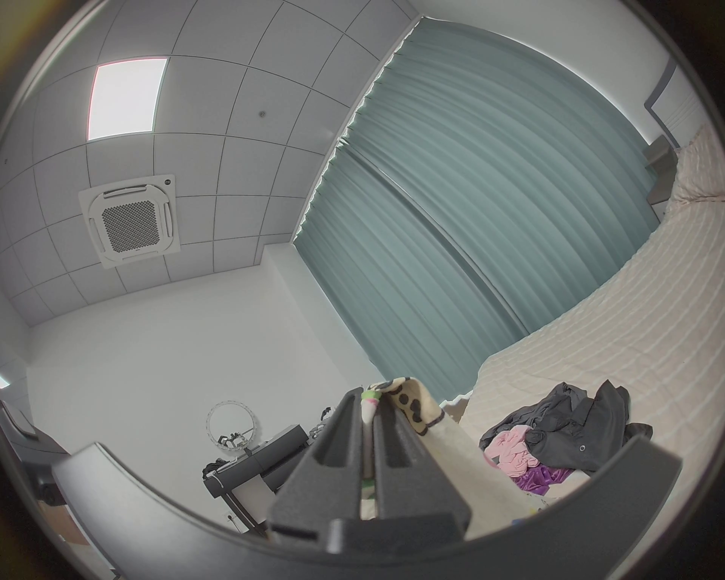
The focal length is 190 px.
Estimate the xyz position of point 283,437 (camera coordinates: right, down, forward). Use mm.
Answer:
(-688, 1284, 1383)

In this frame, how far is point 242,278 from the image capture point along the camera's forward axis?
2.514 metres

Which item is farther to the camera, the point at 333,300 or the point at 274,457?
the point at 333,300

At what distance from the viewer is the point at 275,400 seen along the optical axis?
183.6 cm

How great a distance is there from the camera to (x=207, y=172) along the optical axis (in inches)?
51.36

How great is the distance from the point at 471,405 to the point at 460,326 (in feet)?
2.626

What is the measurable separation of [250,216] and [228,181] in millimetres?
558

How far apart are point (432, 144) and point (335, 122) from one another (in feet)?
3.650

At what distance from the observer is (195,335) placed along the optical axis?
68.89 inches

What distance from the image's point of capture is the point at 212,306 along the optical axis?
6.739 feet

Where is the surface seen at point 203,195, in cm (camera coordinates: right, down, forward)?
(-152.8, -91.1, 144.2)

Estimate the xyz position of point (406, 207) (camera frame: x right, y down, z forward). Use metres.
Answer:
(0.388, -0.718, 1.586)

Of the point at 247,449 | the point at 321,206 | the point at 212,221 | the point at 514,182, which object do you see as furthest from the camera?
the point at 321,206

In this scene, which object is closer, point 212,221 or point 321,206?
point 212,221

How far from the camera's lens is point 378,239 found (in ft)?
6.114

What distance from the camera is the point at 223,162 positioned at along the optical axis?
1.335 metres

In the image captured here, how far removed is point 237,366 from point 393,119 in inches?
115.41

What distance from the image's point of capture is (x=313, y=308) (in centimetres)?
237.7

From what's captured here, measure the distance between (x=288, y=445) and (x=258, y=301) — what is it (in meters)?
1.776

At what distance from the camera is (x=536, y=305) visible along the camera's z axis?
1094 millimetres

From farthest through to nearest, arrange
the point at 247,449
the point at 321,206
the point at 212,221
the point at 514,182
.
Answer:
the point at 321,206, the point at 212,221, the point at 247,449, the point at 514,182

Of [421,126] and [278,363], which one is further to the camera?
[278,363]

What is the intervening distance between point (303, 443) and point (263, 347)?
1165 millimetres
